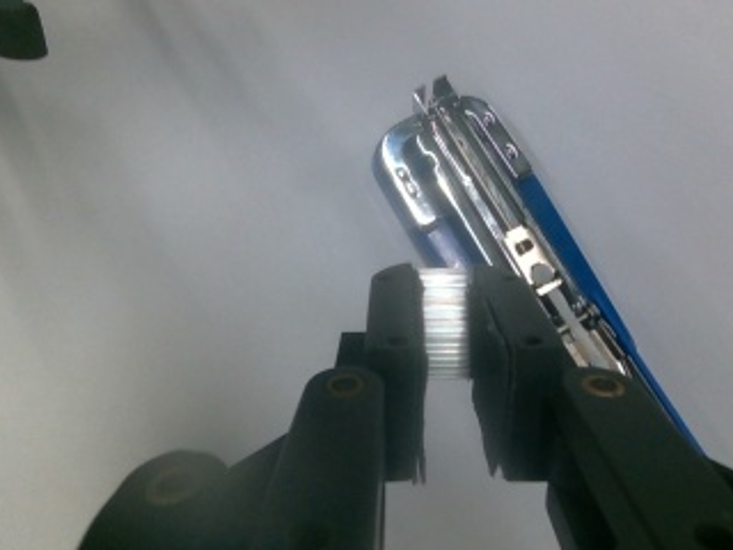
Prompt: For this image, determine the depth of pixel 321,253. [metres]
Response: 0.217 metres.

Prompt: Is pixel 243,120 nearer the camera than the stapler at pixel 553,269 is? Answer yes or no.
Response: No.

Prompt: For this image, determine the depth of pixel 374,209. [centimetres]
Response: 21.9 centimetres.

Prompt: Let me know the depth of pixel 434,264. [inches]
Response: 8.0 inches.

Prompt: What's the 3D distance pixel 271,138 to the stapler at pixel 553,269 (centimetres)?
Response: 14.1 centimetres.

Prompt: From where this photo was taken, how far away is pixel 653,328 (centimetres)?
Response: 19.1 centimetres.

